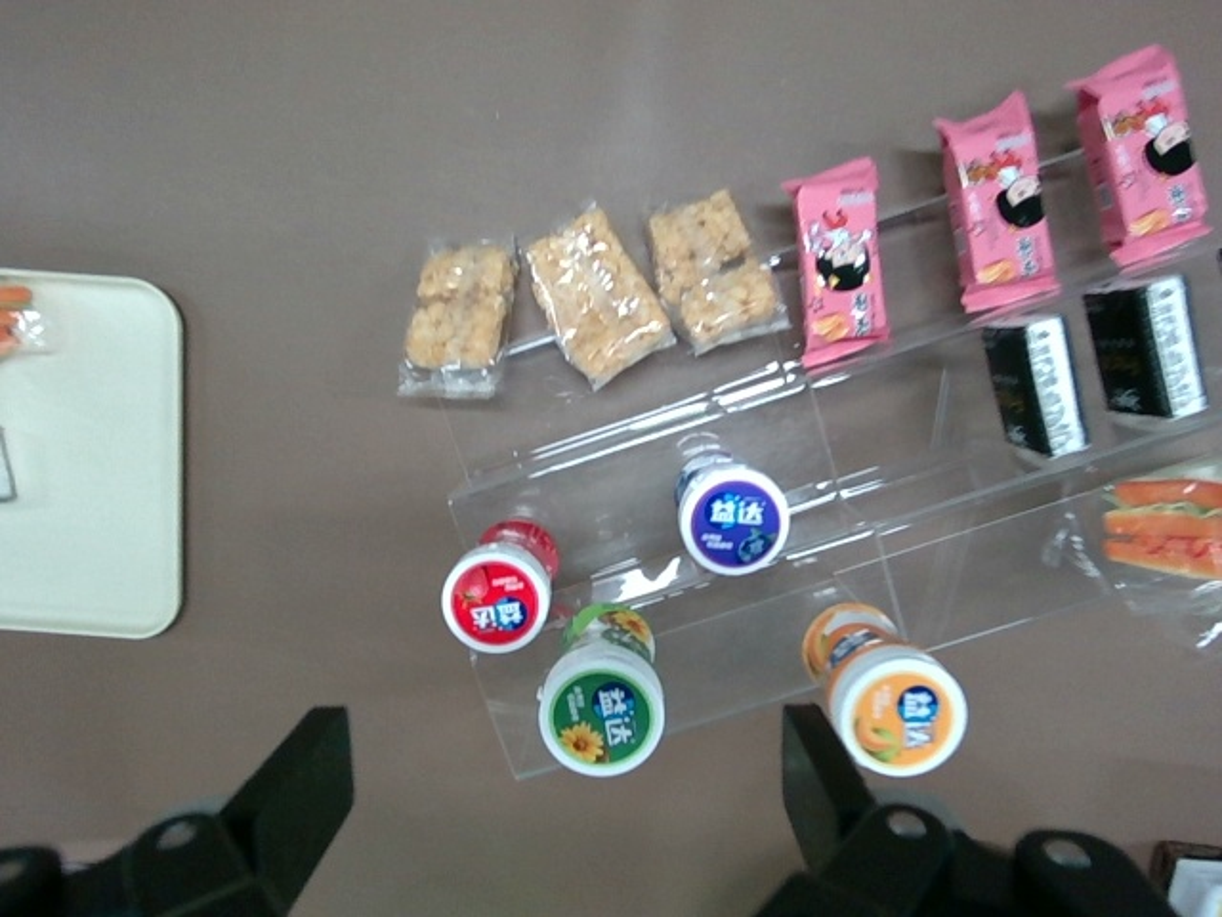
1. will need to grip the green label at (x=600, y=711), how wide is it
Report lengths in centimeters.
4.2 cm, roughly.
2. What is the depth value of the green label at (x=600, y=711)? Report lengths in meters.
Its depth is about 0.316 m.
